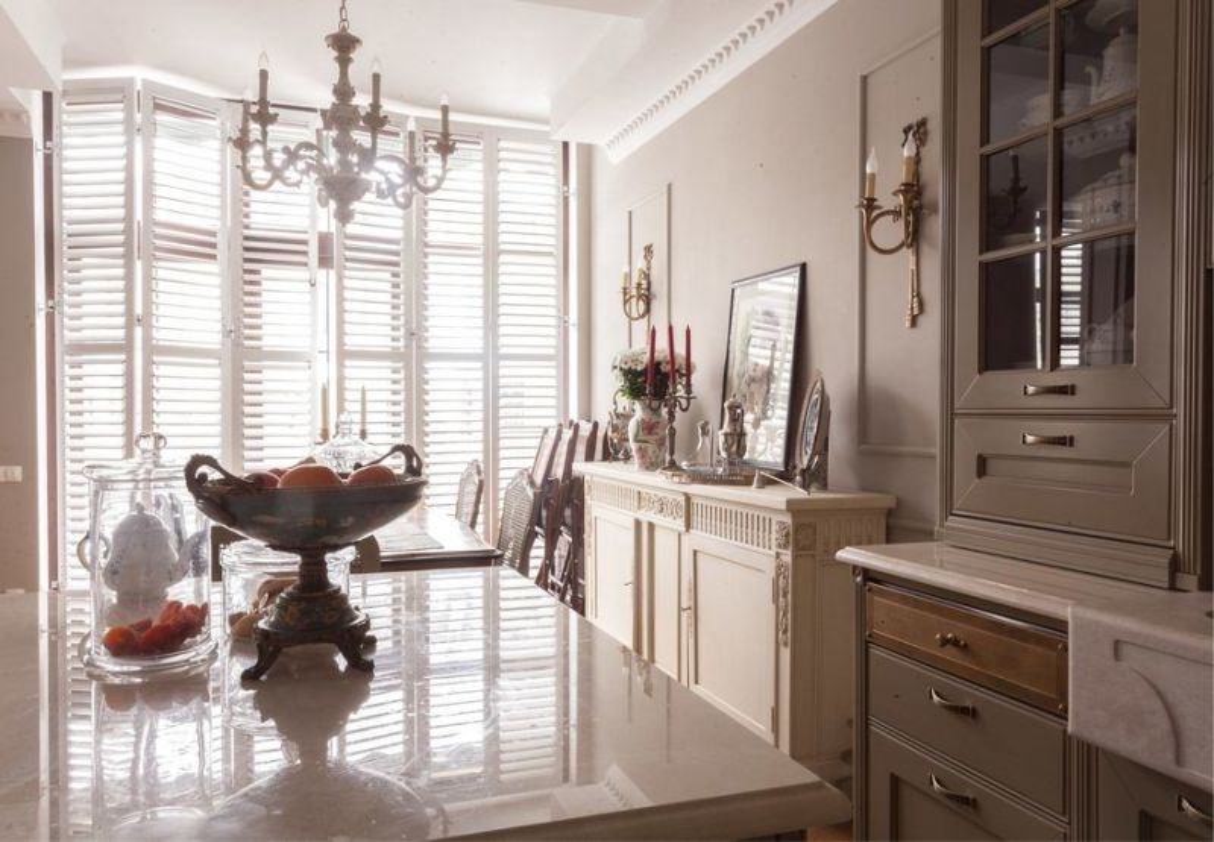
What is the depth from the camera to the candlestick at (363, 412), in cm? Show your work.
Edge pixels: (363, 385), (363, 440)
True size parallel to the image plane ≈ 29.2 cm
Size in the image = 440 - 385 = 55 px
Focal length ≈ 870 px
Depth = focal length · true size / size in the image = 870 · 29.2 / 55 = 461.9 cm
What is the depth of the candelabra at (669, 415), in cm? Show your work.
Edge pixels: (669, 391), (680, 470)
True size parallel to the image plane ≈ 31.3 cm
Size in the image = √((680 - 669)² + (470 - 391)²) = 80 px
Depth = focal length · true size / size in the image = 870 · 31.3 / 80 = 340.4 cm
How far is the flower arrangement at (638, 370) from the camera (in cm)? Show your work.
Edge pixels: (614, 371), (690, 366)
True size parallel to the image plane ≈ 32.7 cm
Size in the image = √((690 - 614)² + (371 - 366)²) = 76 px
Depth = focal length · true size / size in the image = 870 · 32.7 / 76 = 374.3 cm
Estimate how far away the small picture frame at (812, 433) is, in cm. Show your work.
Edge pixels: (816, 376), (811, 491)
True size parallel to the image plane ≈ 35.1 cm
Size in the image = √((816 - 811)² + (491 - 376)²) = 115 px
Depth = focal length · true size / size in the image = 870 · 35.1 / 115 = 265.5 cm
